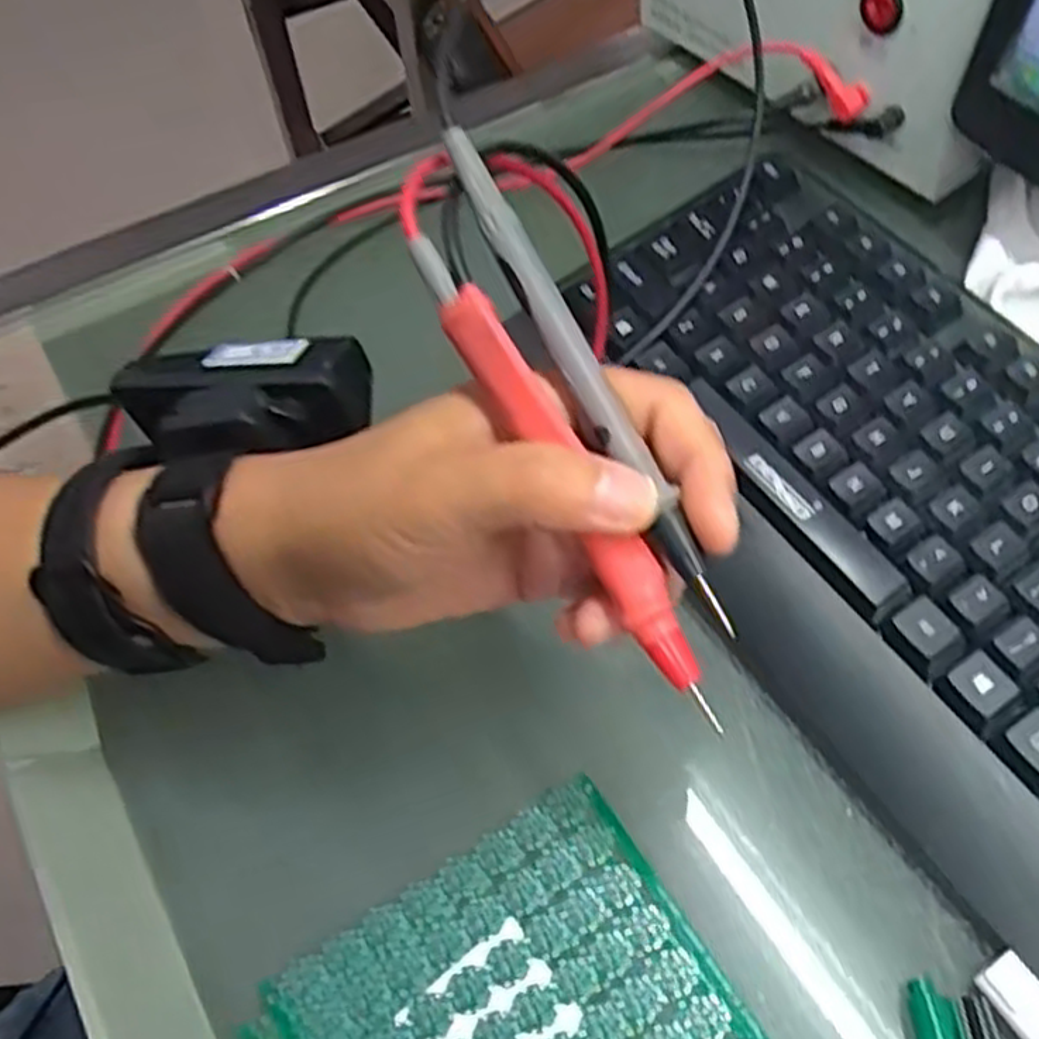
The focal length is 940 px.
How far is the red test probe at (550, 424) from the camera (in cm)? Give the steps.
Opposite edges: (413, 230), (722, 733)
True size ≈ 14.5 cm
Apparent size = √((722 - 413)² + (733 - 230)²) = 590 px
Distance from the camera = focal length · true size / apparent size = 940 · 14.5 / 590 = 23.1 cm
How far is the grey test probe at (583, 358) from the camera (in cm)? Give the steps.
Opposite edges: (454, 125), (732, 636)
True size ≈ 14.5 cm
Apparent size = √((732 - 454)² + (636 - 125)²) = 582 px
Distance from the camera = focal length · true size / apparent size = 940 · 14.5 / 582 = 23.4 cm
